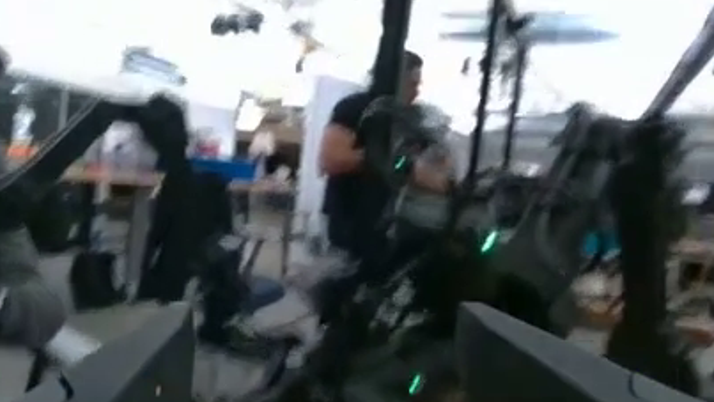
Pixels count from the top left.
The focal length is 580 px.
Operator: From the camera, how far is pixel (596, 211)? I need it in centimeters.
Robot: Around 47.7 cm.
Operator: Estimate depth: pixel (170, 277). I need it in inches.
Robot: Around 113.2 in.
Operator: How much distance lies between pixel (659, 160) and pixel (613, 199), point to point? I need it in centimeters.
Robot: Around 4.9 cm.
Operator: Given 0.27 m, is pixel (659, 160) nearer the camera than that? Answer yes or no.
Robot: No.
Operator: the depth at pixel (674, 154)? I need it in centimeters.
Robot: Around 50.1 cm.
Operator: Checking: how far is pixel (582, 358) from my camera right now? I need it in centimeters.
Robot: Around 8.3 cm.
